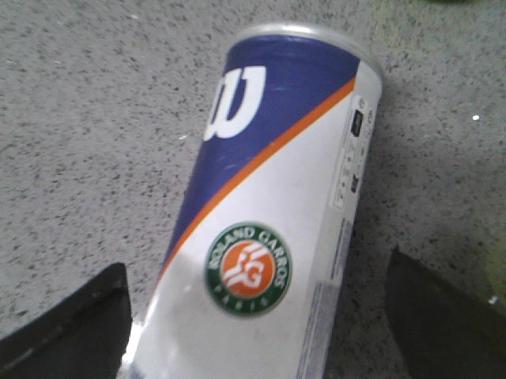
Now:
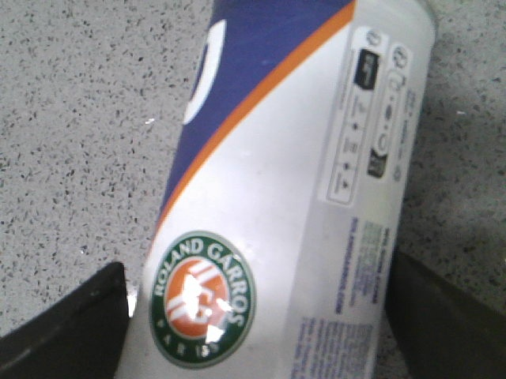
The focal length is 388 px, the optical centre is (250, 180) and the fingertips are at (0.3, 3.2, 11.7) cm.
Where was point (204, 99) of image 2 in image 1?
[247, 123]
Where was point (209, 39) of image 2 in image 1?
[245, 77]
